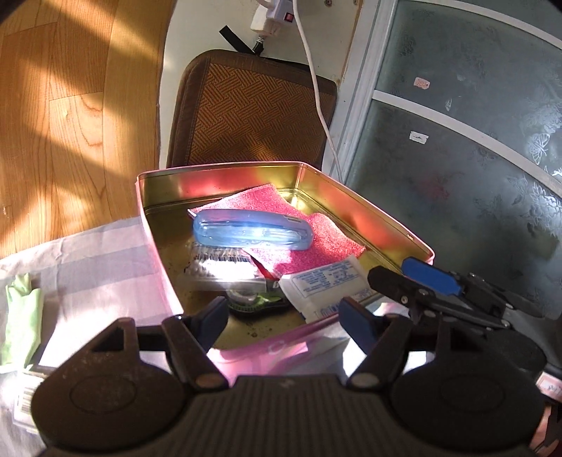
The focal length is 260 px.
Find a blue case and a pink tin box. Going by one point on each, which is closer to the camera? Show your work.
Blue case: pixel (215, 227), depth ≈ 27.9 cm
Pink tin box: pixel (264, 345), depth ≈ 15.3 cm
Comparison: 15.3 < 27.9
Closer: pink tin box
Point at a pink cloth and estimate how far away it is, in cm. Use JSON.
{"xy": [330, 246], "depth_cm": 36.2}
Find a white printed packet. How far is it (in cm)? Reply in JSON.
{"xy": [315, 291], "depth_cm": 25.4}
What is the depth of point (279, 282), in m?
0.267
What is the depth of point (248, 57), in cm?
35.6
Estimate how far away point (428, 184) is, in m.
0.465
